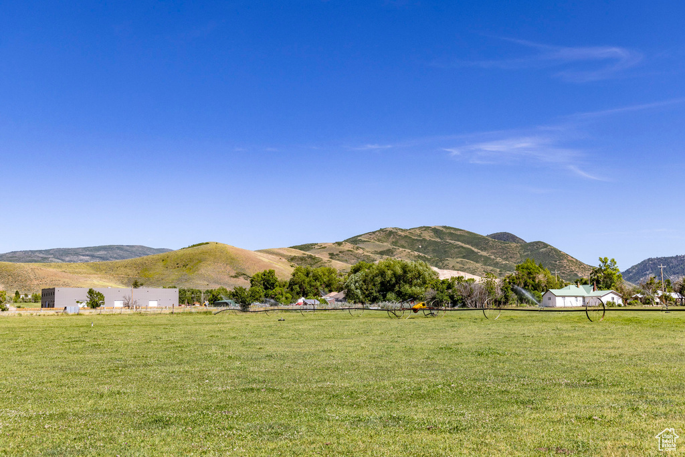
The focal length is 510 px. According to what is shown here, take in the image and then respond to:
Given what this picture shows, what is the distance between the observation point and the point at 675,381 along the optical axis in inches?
639

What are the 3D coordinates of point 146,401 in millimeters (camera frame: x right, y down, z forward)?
(-5452, 4793, 14086)

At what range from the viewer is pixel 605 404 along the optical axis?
1294cm

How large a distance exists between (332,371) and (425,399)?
6.37m

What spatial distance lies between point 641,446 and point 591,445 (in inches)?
35.1

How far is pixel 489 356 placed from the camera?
23.3 meters

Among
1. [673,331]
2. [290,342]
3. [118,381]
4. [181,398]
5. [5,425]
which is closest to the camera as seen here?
[5,425]

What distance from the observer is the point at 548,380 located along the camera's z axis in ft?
55.1

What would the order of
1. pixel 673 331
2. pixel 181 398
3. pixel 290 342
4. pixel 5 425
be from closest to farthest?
1. pixel 5 425
2. pixel 181 398
3. pixel 290 342
4. pixel 673 331

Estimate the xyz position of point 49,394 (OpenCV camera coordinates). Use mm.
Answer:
(-8744, 4957, 15156)

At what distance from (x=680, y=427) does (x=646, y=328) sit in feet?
129

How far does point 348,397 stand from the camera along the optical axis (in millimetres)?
14492

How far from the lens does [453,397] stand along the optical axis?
1423 centimetres

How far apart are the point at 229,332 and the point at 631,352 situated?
90.7ft

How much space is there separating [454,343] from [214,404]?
62.4 ft

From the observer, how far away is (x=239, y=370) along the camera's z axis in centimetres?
1986

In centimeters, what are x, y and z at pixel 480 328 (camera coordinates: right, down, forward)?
(1172, 851, 4303)

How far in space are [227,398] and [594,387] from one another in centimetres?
1095

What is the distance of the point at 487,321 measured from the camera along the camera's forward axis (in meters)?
56.7

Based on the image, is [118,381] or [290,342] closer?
[118,381]

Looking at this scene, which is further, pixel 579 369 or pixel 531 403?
pixel 579 369

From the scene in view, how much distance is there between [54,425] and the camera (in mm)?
11469

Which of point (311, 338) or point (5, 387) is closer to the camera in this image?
point (5, 387)
